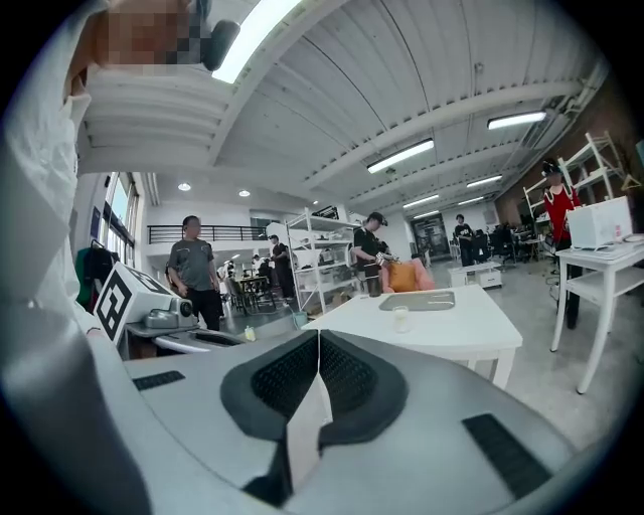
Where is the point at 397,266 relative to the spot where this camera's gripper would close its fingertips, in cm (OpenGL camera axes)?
(113.6, -10.3, -197.9)

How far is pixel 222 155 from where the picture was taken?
6.194 ft

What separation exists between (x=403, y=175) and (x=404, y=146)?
1.303m

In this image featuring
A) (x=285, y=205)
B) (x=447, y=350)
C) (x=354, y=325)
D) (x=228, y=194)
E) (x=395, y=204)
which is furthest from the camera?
(x=285, y=205)

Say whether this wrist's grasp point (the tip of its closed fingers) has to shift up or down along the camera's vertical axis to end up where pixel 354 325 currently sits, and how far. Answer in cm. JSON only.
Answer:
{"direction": "down", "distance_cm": 25.5}

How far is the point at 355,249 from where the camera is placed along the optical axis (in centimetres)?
203.6

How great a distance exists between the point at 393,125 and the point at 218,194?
25.598ft

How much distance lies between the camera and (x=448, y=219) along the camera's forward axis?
191.50 inches

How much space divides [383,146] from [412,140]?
28.59 inches

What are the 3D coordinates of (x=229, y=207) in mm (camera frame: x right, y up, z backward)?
(-4997, 2627, -7413)

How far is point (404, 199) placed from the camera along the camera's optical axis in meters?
5.126

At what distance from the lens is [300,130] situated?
181.3cm

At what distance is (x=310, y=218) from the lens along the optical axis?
100.31 inches

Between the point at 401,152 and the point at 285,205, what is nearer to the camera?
the point at 401,152

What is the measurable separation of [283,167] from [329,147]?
0.951m

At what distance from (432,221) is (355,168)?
4.534 metres

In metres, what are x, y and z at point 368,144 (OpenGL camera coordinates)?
(0.806, 1.878, -2.164)

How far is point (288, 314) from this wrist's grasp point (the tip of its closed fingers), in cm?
305.3

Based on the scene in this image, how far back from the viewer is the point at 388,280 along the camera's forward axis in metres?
2.122

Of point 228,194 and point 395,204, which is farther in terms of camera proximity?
point 228,194

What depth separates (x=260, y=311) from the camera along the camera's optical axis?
3275 millimetres

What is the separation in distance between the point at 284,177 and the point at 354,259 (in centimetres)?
224.2

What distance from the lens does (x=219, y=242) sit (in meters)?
6.957

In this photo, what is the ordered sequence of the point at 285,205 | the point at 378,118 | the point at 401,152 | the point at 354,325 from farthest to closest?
the point at 285,205 > the point at 401,152 > the point at 378,118 > the point at 354,325

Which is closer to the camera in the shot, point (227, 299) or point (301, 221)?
point (301, 221)

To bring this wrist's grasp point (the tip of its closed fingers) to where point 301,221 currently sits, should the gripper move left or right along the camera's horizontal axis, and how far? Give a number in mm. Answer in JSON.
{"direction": "left", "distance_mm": 341}

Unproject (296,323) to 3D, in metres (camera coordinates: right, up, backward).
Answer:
(-0.419, -1.156, -2.435)
